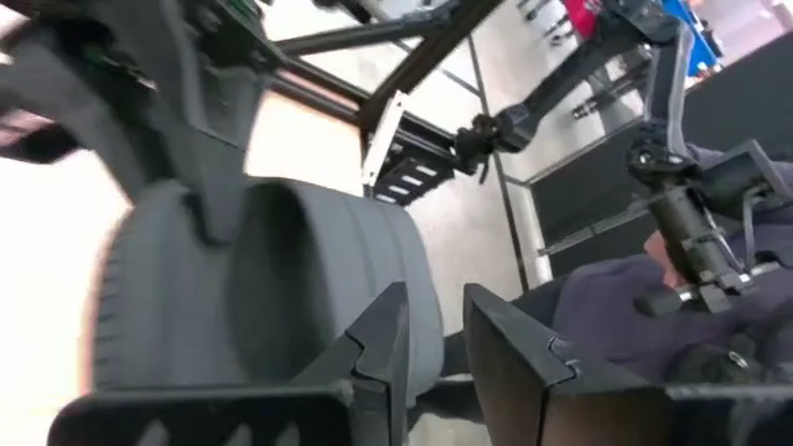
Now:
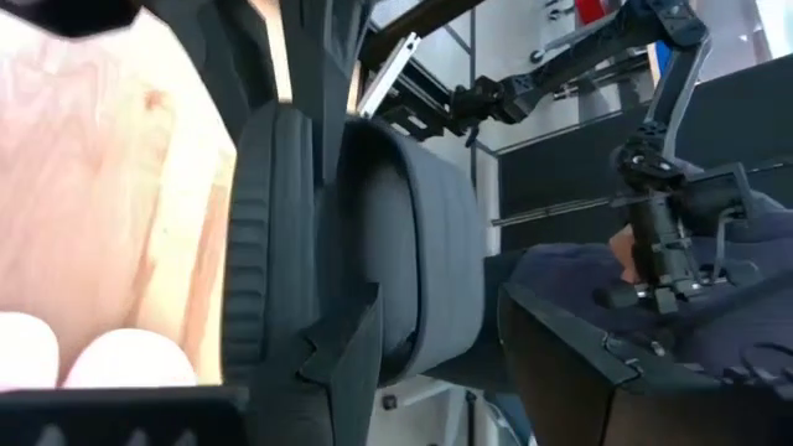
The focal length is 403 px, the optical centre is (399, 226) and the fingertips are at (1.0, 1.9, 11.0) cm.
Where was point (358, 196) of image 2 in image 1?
[296, 251]
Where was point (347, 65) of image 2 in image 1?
[239, 135]
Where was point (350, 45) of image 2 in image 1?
[240, 119]
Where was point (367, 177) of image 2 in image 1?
[298, 231]
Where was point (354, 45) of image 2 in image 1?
[249, 118]
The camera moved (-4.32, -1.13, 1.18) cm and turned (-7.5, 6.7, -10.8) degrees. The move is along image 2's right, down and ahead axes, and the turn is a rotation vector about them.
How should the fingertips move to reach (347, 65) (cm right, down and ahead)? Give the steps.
Same point in image 1: (239, 135)
Lens distortion: small
Corrected for the turn = (239, 135) rotated by (7.5, -6.7, 10.8) degrees = (200, 34)
Shift in x = 200 - 347 = -147 px
Pixels from centre = 200 - 399 = -199 px
Depth = (focal length × move right - pixels from centre × move ahead) / shift = (403 × (-4.32) - (-199) × 1.18) / (-147) = (-1740.96 - (-234.82)) / (-147) = -1506.14 / (-147) = 10.2 cm
Right of the camera = (x - centre x) × depth / focal length = (347 - 399) × 10.2 / 403 = -1.3 cm
Down from the camera = (y - centre y) × depth / focal length = (65 - 226) × 10.2 / 403 = -4.1 cm
Offset = (right, down, depth) - fingertips = (-1.3, -4.1, 10.2) - (1.0, 1.9, 11.0) = (-2.3, -6.0, -0.8) cm
Would closing now pinch that exact spot? no
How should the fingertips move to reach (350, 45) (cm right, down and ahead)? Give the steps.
Same point in image 1: (240, 119)
Lens distortion: small
Corrected for the turn = (240, 119) rotated by (7.5, -6.7, 10.8) degrees = (204, 16)
Shift in x = 204 - 350 = -146 px
Pixels from centre = 204 - 399 = -195 px
Depth = (focal length × move right - pixels from centre × move ahead) / shift = (403 × (-4.32) - (-195) × 1.18) / (-146) = (-1740.96 - (-230.1)) / (-146) = -1510.86 / (-146) = 10.3 cm
Right of the camera = (x - centre x) × depth / focal length = (350 - 399) × 10.3 / 403 = -1.3 cm
Down from the camera = (y - centre y) × depth / focal length = (45 - 226) × 10.3 / 403 = -4.6 cm
Offset = (right, down, depth) - fingertips = (-1.3, -4.6, 10.3) - (1.0, 1.9, 11.0) = (-2.3, -6.5, -0.7) cm
Would closing now pinch that exact spot? no
